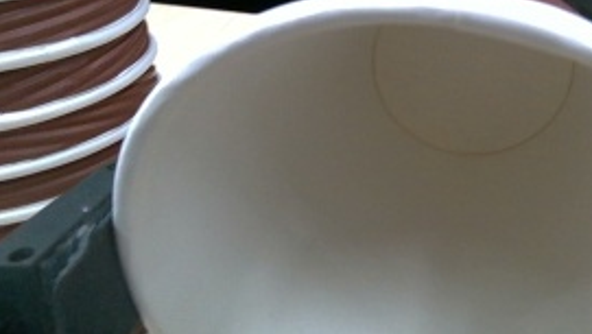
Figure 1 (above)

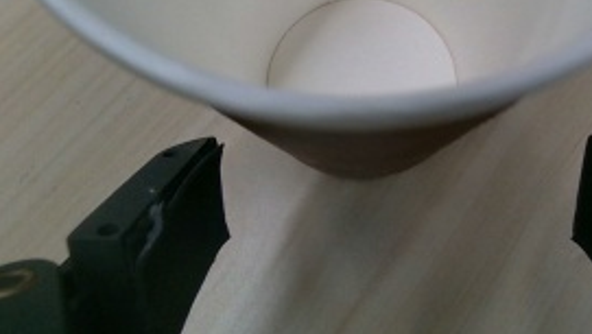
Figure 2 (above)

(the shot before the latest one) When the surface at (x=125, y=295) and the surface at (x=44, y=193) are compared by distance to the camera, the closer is the surface at (x=125, y=295).
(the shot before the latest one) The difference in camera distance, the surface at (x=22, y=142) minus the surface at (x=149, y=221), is 6.2 cm.
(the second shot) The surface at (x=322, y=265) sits 14.8 cm from the camera.
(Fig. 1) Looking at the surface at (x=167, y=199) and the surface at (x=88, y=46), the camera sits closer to the surface at (x=167, y=199).
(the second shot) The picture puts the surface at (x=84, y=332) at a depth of 7.1 cm.
